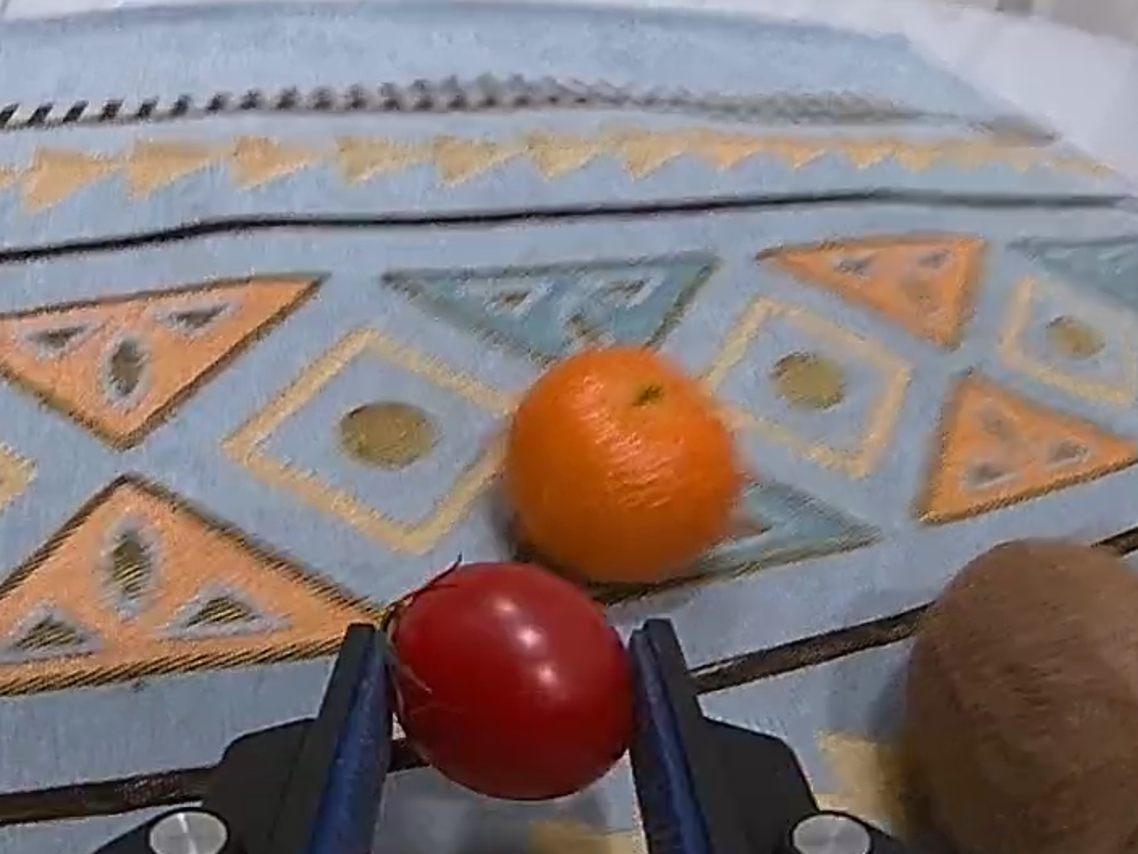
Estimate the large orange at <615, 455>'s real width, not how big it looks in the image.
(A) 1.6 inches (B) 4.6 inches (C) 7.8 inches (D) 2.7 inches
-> A
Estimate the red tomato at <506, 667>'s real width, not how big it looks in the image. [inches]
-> 1.1 inches
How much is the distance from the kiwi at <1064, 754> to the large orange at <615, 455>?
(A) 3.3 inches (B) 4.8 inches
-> A
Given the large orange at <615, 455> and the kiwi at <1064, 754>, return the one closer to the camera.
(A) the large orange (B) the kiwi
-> B
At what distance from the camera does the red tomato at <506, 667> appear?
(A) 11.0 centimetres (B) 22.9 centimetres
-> A
